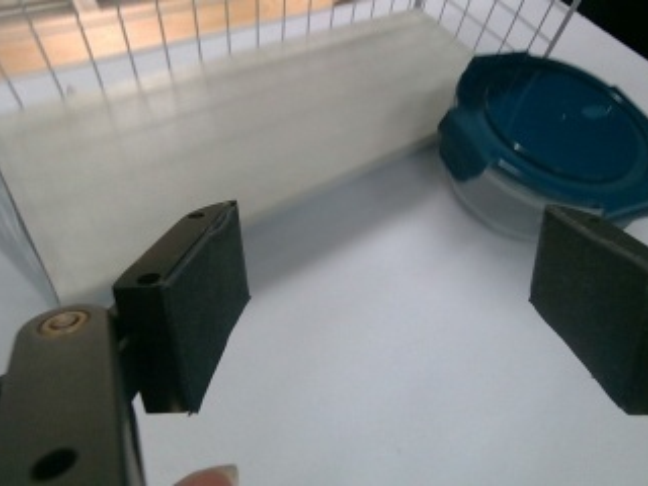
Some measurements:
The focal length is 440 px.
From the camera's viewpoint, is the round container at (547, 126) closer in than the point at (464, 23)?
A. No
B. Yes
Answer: B. Yes
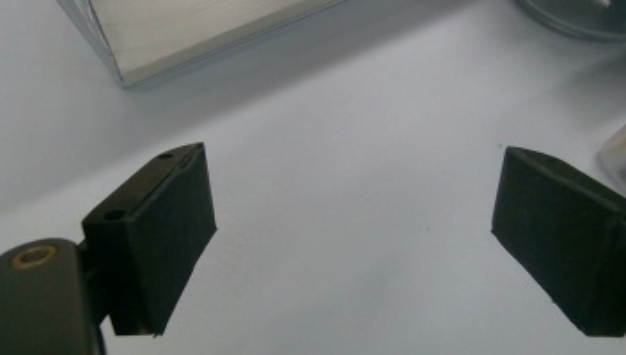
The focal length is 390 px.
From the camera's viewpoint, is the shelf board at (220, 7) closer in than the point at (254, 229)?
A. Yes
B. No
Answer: B. No
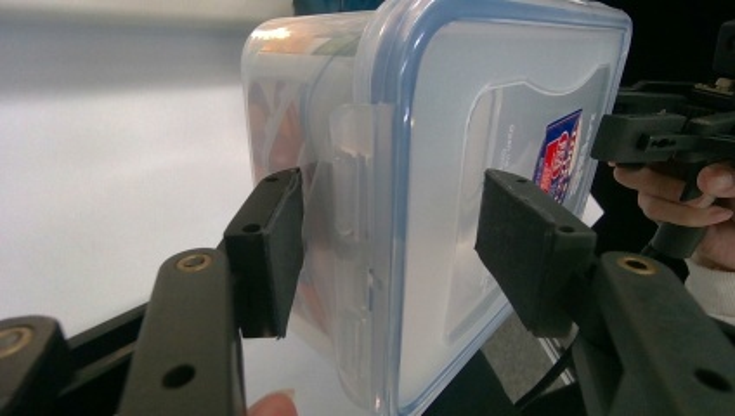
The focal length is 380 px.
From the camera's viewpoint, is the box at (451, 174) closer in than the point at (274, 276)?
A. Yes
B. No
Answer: B. No
